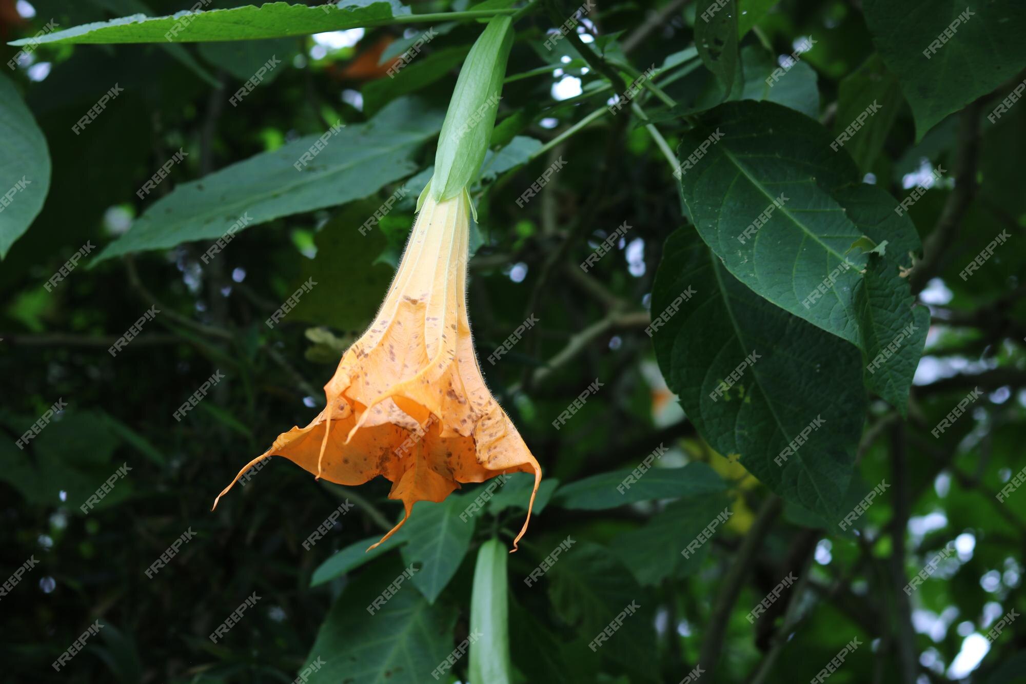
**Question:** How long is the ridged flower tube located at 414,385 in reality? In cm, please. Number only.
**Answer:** 15.5

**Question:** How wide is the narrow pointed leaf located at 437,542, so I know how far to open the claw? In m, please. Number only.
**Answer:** 0.041

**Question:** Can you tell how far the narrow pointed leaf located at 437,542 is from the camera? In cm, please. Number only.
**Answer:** 74.1

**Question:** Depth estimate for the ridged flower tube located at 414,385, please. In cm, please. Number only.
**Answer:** 55.0

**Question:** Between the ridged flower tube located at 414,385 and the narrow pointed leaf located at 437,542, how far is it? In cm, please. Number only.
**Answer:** 21.3

